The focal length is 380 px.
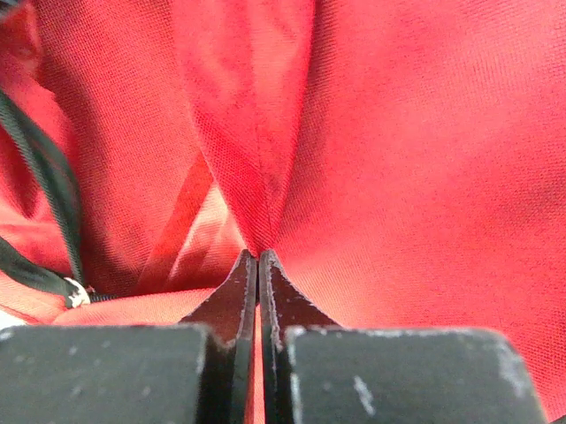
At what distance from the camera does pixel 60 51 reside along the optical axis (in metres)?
0.16

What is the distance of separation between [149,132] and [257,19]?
7.0 centimetres

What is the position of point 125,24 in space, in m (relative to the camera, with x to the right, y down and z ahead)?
(-0.065, -0.077, 0.152)

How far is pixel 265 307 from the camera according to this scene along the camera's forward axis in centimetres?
8.9

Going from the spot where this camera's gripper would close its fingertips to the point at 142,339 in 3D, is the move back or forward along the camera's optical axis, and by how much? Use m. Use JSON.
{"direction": "back", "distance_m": 0.116}

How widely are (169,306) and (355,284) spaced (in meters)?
0.09

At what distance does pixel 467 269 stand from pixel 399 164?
0.170ft

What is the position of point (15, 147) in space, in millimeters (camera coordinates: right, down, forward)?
(-124, -30, 170)

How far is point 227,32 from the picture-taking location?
13.6cm

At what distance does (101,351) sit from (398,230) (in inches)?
5.71

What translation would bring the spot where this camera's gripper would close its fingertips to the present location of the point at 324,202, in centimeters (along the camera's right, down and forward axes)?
(2.7, -2.1, 1.6)

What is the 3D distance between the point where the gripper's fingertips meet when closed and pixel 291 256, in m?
0.03

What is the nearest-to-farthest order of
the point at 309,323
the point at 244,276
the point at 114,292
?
the point at 309,323 → the point at 244,276 → the point at 114,292

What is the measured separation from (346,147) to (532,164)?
6.6 cm

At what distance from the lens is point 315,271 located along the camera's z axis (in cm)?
17.6

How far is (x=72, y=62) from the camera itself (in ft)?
0.53

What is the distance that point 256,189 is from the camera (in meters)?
0.15

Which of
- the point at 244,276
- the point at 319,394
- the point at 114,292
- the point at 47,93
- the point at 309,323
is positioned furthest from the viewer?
the point at 114,292

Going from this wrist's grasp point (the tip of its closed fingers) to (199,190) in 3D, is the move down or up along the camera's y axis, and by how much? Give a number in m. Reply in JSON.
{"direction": "up", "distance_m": 0.027}

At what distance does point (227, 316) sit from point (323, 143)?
0.309ft

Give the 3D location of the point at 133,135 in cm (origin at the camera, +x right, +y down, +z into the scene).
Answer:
(-6.8, -3.5, 17.2)

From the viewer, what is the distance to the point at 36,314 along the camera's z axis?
206 millimetres

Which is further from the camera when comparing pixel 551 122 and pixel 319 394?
pixel 551 122

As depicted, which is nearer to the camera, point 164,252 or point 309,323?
point 309,323

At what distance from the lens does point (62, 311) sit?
0.20 meters

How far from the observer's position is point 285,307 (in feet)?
0.29

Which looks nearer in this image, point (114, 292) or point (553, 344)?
point (553, 344)
